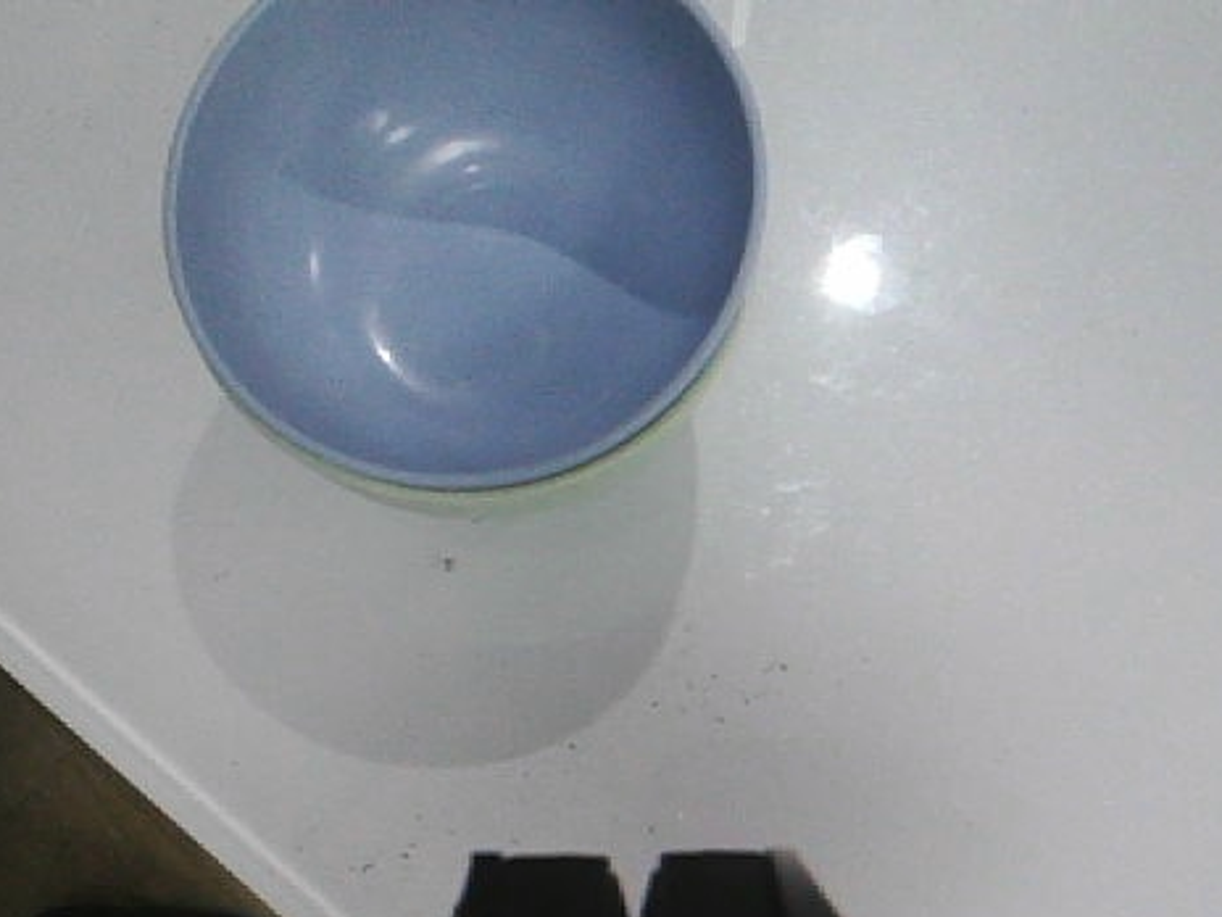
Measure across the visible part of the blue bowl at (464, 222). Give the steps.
Real size: about 13.2 cm
Opposite edges: (167, 245), (751, 245)
Apparent size = 751 - 167 = 584 px
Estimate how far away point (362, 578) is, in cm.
34.1
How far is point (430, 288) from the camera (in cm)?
35.1
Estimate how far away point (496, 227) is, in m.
0.35
